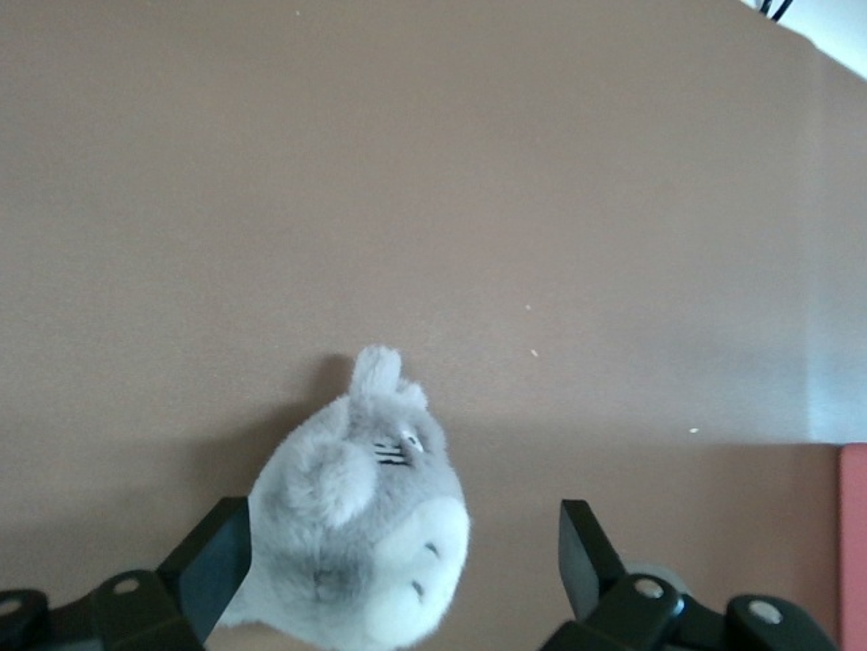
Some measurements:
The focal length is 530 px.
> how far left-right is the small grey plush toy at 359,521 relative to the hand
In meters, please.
Left 0.013 m.
